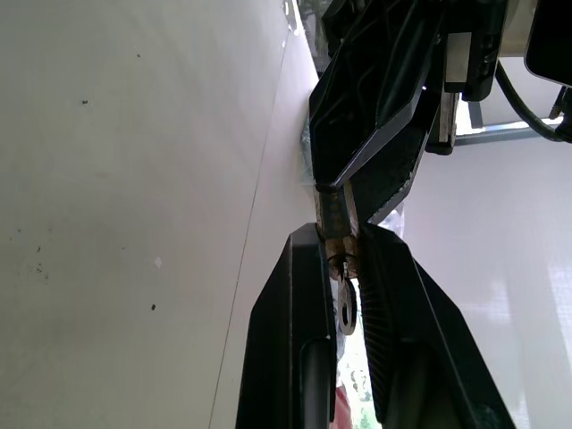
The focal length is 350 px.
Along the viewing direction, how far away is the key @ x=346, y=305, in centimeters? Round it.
8

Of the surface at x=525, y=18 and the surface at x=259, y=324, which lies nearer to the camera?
surface at x=259, y=324

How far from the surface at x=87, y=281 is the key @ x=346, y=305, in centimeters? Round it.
15

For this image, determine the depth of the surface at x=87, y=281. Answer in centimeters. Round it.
18

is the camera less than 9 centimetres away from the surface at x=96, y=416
nope

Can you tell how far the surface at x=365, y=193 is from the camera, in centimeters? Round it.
11

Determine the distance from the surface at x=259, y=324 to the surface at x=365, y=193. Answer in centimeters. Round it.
6

